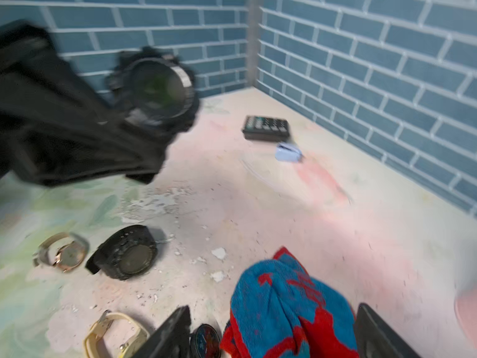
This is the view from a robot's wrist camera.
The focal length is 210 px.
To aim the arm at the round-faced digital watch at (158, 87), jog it 73 mm left and 84 mm up.
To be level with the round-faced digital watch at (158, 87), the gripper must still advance 90 mm.
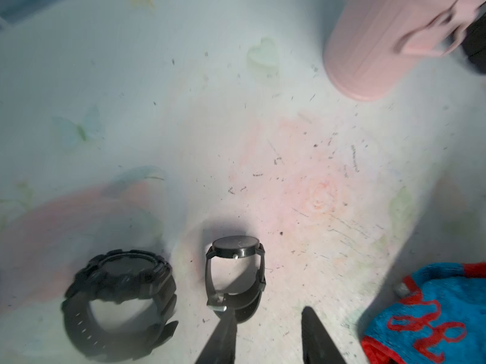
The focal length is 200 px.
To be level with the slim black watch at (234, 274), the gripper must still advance 74 mm.
